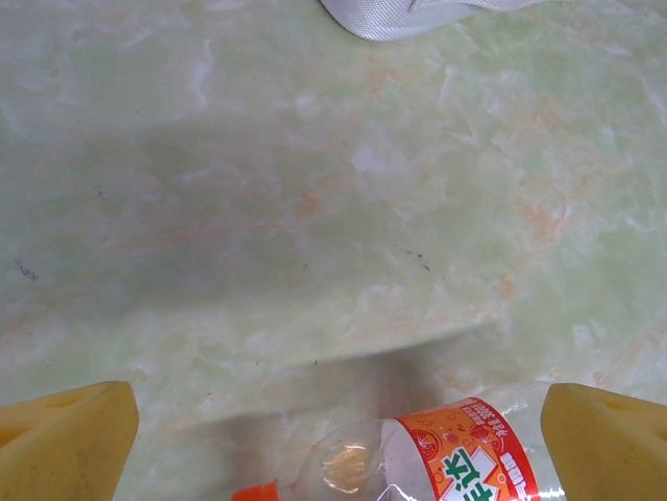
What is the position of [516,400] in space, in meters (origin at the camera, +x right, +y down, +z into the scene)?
(0.099, 0.081, 0.221)

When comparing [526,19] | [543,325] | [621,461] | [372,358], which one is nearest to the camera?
[621,461]

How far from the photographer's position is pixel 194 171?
0.671 feet

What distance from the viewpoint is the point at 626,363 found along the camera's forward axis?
243 mm

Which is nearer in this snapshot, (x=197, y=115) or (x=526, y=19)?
(x=197, y=115)

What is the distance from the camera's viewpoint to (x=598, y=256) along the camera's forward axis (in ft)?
0.83

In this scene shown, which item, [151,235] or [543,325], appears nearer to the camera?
[151,235]

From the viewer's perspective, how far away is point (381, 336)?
0.21 meters

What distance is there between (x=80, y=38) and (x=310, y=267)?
16.3 cm

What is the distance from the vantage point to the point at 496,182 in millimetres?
246

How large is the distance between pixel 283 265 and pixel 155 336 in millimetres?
68

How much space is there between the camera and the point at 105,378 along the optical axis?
0.584ft

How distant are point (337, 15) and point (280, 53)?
0.04 m

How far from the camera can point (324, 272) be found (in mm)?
211

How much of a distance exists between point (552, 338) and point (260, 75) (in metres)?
0.22

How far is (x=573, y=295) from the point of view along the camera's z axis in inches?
9.58

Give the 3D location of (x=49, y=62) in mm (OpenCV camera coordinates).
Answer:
(-139, -92, 198)
